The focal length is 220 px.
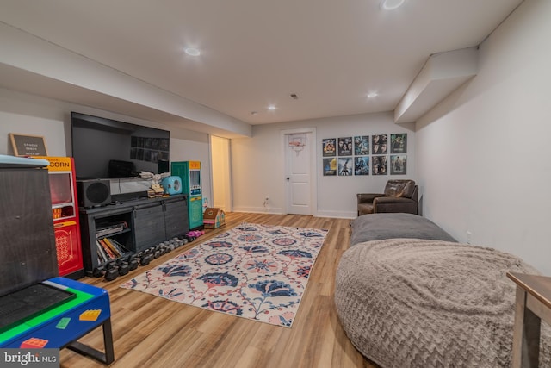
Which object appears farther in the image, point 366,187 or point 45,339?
point 366,187

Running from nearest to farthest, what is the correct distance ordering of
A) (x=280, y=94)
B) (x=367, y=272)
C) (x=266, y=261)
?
(x=367, y=272) → (x=266, y=261) → (x=280, y=94)

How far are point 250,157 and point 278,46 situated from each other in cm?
393

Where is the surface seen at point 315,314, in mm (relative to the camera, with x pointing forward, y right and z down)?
(1810, 325, 1063)

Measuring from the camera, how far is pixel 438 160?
341 cm

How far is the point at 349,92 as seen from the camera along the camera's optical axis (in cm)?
354

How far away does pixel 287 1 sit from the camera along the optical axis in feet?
5.14

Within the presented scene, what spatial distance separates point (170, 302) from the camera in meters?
2.01

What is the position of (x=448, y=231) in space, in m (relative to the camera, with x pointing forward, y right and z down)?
(3.11, 2.41, 0.66)

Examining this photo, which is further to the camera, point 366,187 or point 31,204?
point 366,187

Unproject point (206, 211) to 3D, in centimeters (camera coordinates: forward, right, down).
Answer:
(463, -144, 57)

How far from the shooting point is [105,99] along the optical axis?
262cm

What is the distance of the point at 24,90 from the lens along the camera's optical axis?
232 cm

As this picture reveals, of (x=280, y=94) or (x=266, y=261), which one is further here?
(x=280, y=94)

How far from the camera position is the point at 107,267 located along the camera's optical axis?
2.56m

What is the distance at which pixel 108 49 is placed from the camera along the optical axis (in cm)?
213

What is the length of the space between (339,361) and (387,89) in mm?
3519

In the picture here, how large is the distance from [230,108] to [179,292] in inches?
127

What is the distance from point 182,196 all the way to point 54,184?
5.53 ft

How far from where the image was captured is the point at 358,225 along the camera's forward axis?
3.05 meters

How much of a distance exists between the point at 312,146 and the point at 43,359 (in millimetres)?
5101

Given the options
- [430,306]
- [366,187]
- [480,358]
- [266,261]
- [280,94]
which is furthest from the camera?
[366,187]

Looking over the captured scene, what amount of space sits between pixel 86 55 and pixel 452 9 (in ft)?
10.8
